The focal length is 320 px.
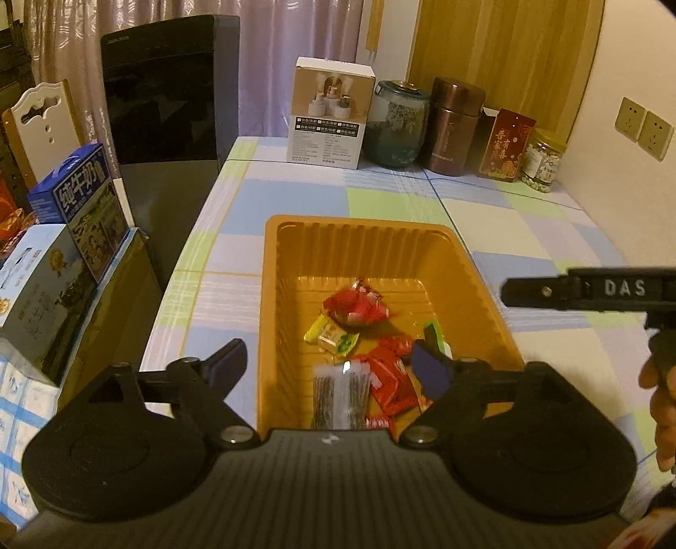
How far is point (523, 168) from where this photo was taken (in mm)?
652

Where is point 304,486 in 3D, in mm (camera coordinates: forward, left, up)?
(46, 4, -39)

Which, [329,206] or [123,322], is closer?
[329,206]

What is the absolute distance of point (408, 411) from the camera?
9.78 inches

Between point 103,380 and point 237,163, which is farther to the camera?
point 237,163

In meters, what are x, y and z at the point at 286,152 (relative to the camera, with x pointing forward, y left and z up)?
(0.588, 0.084, 0.223)

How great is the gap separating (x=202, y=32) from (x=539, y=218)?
82.3 centimetres

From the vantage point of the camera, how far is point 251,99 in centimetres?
133.8

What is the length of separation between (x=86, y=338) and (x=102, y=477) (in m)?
0.725

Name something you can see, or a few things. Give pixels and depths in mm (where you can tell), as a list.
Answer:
- black chair (169, 93): 599 mm
- nut jar (543, 161): 593 mm
- glass jar (397, 125)
- white box (332, 114): 494 mm
- orange plastic tray (372, 230): 336 mm
- brown canister (454, 127): 545 mm

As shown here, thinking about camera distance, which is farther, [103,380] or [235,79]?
[235,79]

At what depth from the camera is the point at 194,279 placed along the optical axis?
13.06 inches

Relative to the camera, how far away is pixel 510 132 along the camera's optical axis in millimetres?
550

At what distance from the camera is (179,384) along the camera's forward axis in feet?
0.263

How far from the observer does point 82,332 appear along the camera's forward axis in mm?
531

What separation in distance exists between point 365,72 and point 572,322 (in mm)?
507

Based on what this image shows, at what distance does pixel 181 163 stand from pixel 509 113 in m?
0.792

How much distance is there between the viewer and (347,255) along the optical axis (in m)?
0.347
